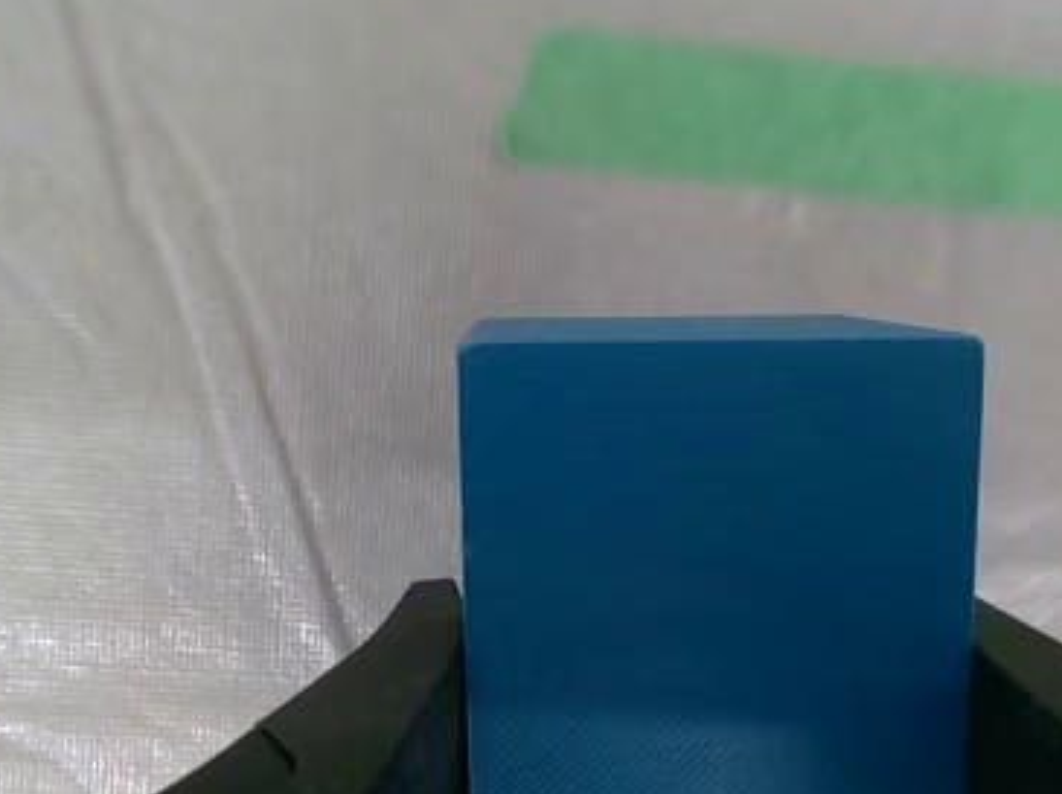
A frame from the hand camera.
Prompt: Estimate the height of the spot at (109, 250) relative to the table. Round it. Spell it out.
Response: zero centimetres

